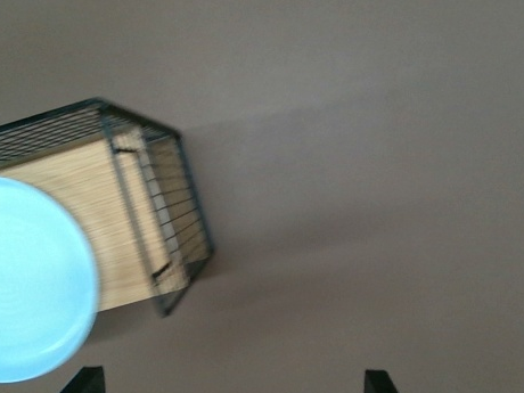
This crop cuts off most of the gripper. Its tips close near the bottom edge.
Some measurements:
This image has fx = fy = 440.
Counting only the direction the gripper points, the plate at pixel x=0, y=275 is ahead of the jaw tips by 224 millimeters.
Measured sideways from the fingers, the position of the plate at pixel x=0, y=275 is 223 millimeters left.
